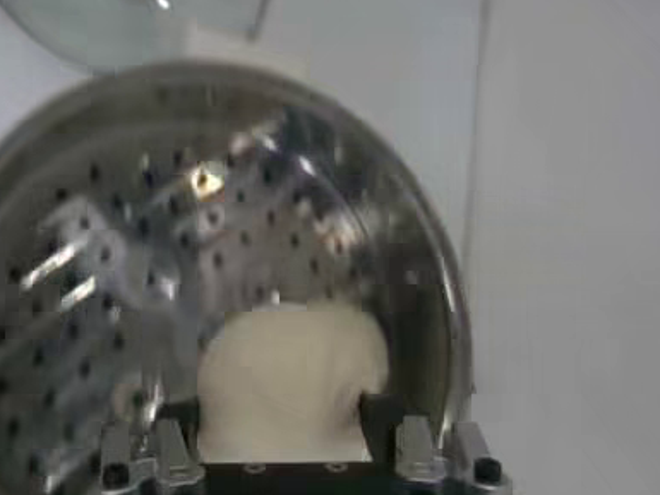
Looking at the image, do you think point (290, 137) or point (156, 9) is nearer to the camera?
point (290, 137)

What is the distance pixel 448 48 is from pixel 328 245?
1.280 ft

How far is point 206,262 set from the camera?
357 millimetres

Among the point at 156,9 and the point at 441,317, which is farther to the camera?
the point at 156,9

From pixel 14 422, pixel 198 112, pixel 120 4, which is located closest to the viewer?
pixel 14 422

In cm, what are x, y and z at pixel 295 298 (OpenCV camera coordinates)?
(-2.4, 3.4, 37.4)

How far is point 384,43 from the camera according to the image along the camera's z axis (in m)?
0.641

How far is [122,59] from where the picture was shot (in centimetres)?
50.6

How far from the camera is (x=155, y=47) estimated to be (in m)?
0.521

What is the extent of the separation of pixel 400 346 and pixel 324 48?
361 mm

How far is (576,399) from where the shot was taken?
0.646 meters

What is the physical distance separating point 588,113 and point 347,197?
48.5 cm

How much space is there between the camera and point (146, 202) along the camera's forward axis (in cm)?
34.8

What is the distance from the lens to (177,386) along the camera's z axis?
0.331 meters

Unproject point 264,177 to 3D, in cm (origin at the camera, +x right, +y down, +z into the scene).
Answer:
(-4.5, -4.7, 38.0)

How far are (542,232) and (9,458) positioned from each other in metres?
0.582

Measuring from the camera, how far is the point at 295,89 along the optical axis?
331 millimetres

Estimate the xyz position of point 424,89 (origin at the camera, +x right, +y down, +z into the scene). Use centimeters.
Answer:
(10.1, -17.3, 65.2)

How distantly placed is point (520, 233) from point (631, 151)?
22.0 cm

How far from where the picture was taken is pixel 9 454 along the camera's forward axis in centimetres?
28.3

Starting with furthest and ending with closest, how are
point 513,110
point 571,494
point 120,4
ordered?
point 513,110 → point 571,494 → point 120,4

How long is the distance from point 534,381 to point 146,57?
0.513 metres

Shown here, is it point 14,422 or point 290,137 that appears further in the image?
point 290,137
